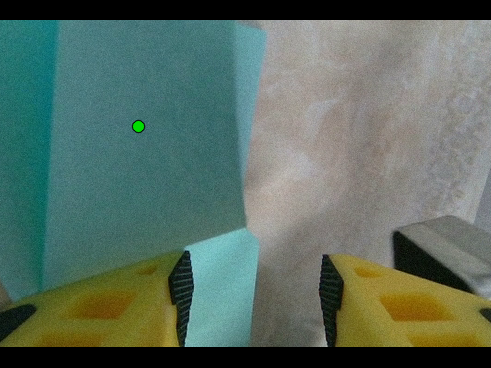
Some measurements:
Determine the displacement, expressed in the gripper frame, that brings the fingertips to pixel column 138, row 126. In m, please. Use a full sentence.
The end effector reaches pixel column 138, row 126 with its fingertips after moving 0.024 metres left, 0.041 metres up and 0.002 metres back.

